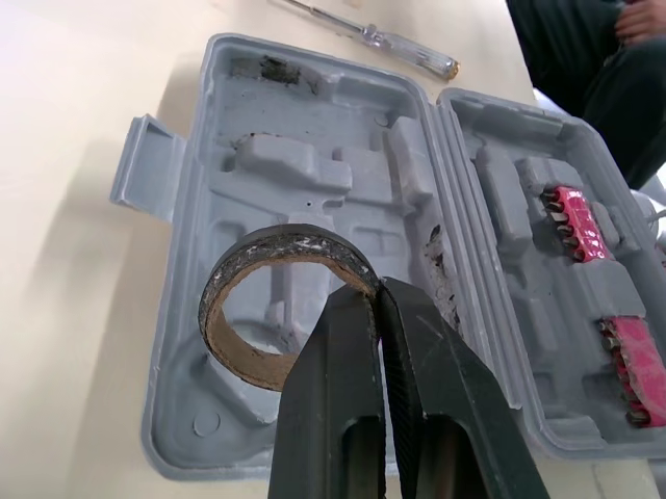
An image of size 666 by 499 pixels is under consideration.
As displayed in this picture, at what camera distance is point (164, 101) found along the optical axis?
21.7 cm

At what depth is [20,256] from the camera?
160 millimetres

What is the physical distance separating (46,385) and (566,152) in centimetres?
30.1

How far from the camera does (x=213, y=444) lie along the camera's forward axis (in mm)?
130

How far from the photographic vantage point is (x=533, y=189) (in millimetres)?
232

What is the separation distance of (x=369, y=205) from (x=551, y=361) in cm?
11.0

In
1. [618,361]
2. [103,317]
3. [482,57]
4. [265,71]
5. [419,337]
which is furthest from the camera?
[482,57]

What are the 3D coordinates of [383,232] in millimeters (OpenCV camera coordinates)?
(23, -10, 197)

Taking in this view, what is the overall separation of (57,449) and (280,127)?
0.168 m

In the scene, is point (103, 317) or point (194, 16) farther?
point (194, 16)

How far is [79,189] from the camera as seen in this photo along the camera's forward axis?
0.180 metres

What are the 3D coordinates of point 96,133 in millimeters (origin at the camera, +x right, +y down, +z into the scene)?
(-114, -57, 197)

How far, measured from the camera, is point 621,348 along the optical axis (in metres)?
0.183

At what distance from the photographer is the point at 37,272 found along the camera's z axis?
0.159 meters

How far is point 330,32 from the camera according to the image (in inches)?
11.65

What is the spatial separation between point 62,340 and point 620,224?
0.897ft

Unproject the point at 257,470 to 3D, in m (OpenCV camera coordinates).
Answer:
(-0.023, 0.066, 0.125)

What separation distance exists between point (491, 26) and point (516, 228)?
0.824 feet

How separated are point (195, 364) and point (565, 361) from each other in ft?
0.528

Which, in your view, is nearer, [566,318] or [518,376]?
[518,376]

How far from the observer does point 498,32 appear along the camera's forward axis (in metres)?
0.361

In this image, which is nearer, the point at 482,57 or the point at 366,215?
the point at 366,215

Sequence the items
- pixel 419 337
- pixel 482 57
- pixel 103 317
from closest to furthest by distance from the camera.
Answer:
pixel 419 337
pixel 103 317
pixel 482 57
